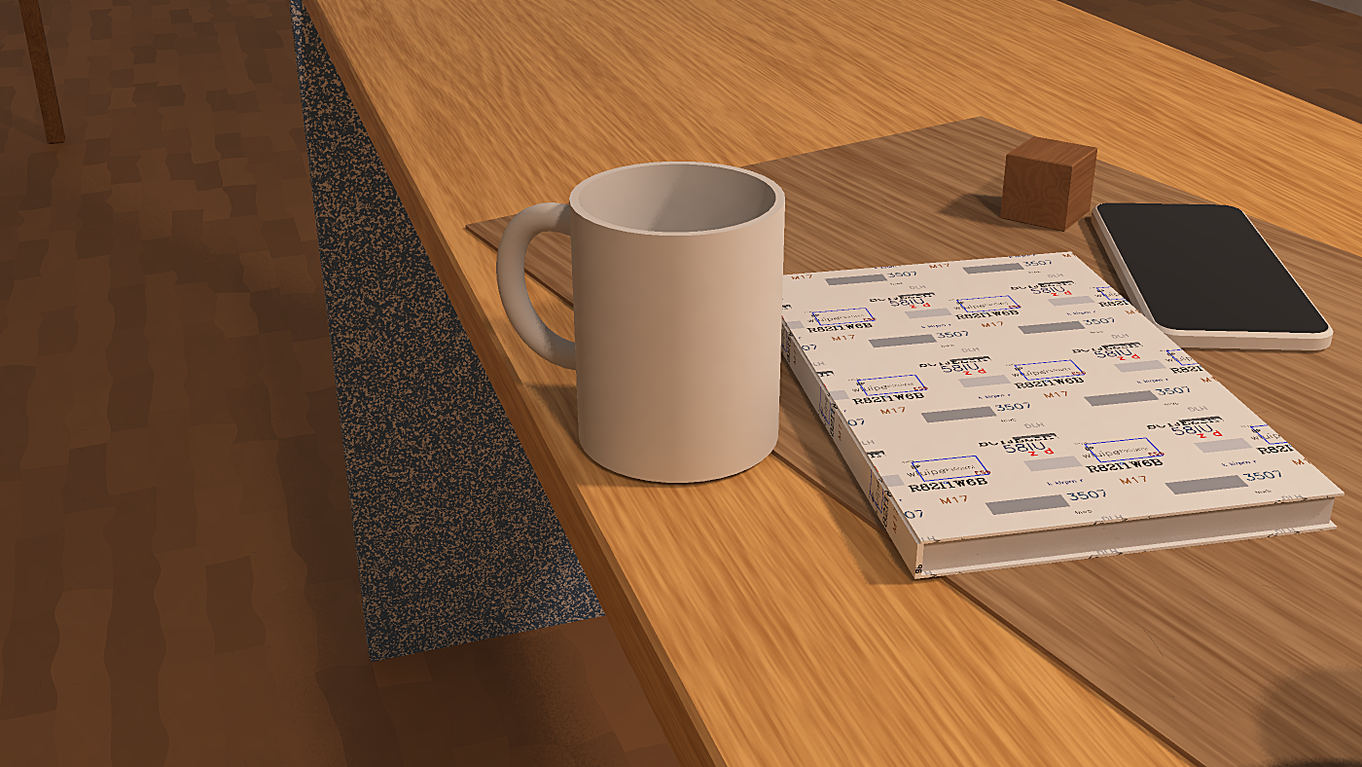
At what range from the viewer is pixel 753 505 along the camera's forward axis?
49.5cm

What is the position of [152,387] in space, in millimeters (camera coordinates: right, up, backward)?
(-743, -6, -2115)

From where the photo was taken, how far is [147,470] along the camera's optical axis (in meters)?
1.911

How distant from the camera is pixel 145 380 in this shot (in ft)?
7.012

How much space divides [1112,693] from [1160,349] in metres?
0.195

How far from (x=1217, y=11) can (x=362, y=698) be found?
3.395 meters

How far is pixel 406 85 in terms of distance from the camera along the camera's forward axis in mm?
939

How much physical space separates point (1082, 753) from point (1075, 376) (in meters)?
0.189

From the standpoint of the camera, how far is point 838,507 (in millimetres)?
494

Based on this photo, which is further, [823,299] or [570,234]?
[823,299]

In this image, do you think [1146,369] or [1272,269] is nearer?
[1146,369]

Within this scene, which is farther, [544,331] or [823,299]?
[823,299]

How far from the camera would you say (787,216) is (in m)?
0.727

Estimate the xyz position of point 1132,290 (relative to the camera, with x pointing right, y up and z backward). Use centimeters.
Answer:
(18.9, 3.9, -62.9)

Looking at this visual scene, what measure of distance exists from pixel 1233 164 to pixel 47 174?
2.632 m

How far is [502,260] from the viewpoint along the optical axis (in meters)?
0.534

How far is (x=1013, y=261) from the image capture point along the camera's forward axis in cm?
64.1
